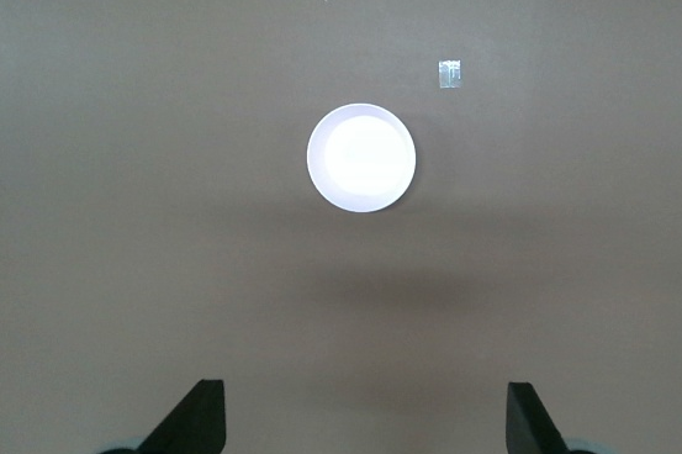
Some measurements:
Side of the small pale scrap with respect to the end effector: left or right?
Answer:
Right
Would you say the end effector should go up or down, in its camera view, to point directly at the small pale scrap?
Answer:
Up
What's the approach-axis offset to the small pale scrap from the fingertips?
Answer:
Around 39.7 cm
